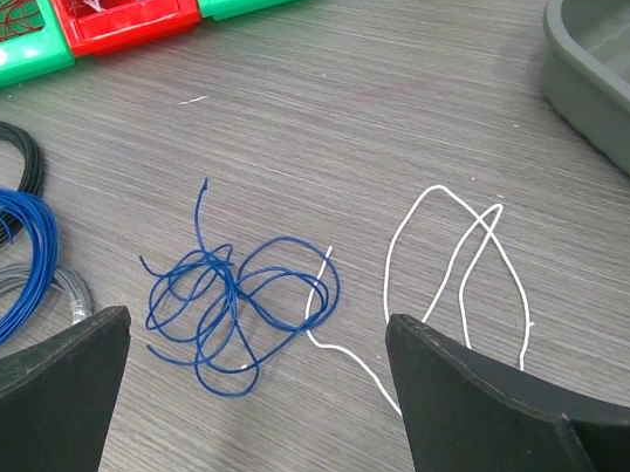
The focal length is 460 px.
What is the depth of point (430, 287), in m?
0.287
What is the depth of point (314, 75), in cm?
38.4
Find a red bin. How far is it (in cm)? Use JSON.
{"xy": [102, 21], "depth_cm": 39.7}
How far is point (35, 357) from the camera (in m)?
0.098
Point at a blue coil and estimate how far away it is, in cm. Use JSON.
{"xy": [211, 265], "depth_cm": 30.8}
